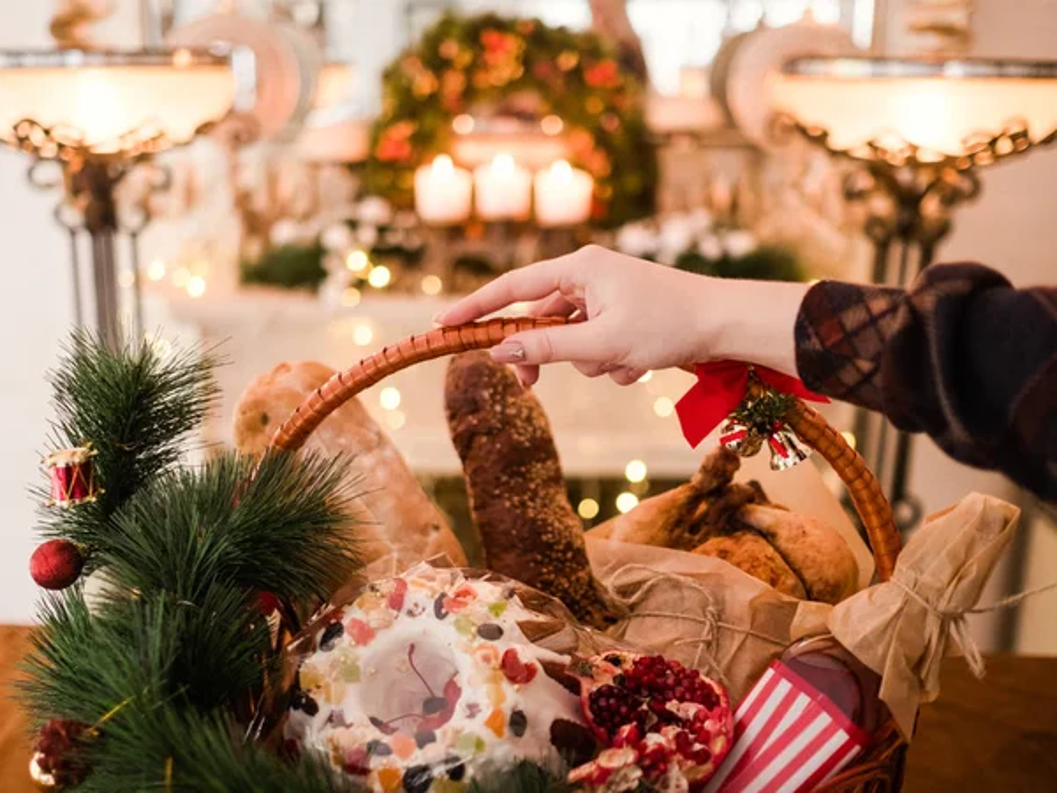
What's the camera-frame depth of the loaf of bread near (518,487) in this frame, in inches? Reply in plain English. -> The depth of the loaf of bread near (518,487) is 39.0 in.
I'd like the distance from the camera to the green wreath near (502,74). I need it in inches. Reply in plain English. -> Measured from the camera, the green wreath near (502,74) is 79.6 in away.
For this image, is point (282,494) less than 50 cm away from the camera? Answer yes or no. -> No
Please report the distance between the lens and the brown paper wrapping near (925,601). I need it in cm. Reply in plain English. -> The brown paper wrapping near (925,601) appears at a camera distance of 80.3 cm.
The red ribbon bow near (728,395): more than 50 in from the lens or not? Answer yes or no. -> No
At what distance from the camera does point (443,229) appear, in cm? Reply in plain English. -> Measured from the camera, point (443,229) is 208.5 cm away.
